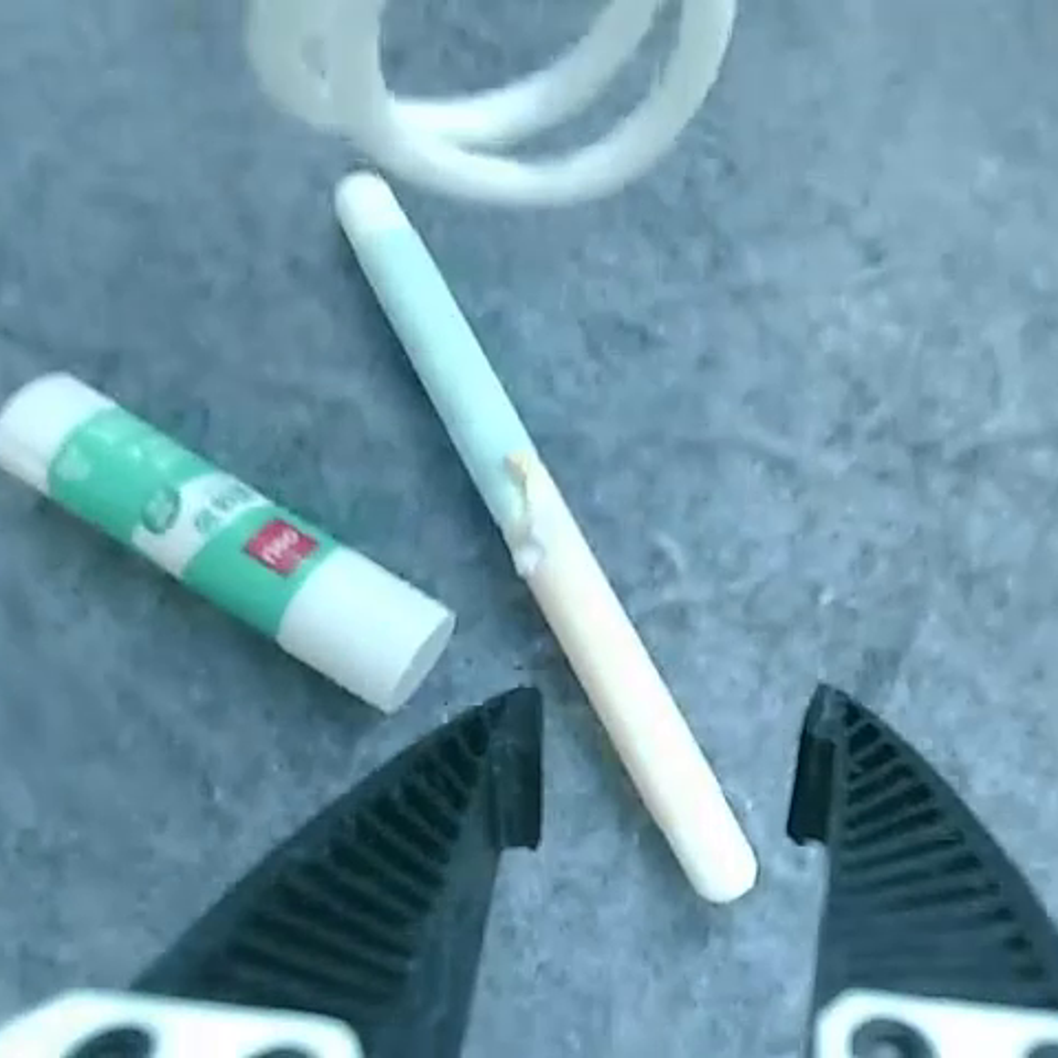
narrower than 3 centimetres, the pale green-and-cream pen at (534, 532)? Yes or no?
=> Yes
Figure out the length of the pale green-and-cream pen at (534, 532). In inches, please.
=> 6 inches
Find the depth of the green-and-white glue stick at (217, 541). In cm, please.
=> 16 centimetres
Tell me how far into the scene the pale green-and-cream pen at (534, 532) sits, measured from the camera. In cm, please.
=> 17 centimetres
